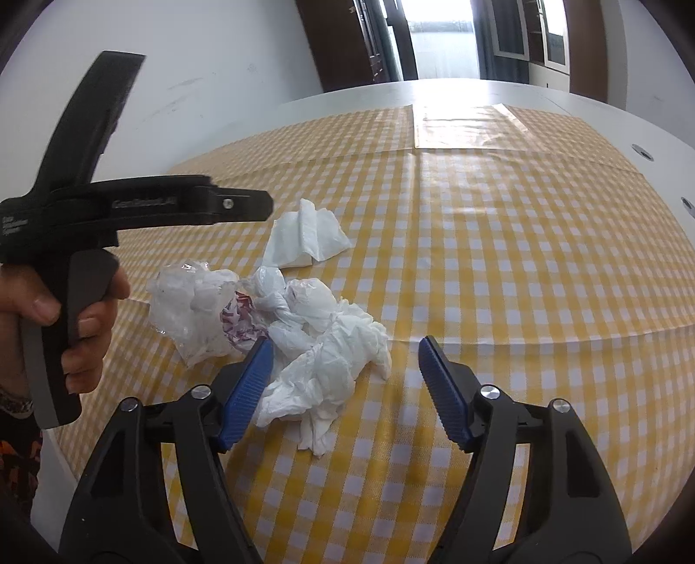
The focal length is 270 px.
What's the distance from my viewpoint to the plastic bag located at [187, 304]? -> That's 16.6 centimeters.
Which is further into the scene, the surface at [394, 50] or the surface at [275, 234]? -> Farther: the surface at [394, 50]
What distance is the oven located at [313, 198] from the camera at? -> I can't tell, because I don't see any oven.
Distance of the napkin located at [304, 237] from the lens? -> 22.5 centimeters.
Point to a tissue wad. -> [330, 360]
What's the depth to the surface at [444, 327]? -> It's about 16.2 centimeters away.
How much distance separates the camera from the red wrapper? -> Looks like 14.4 centimeters.
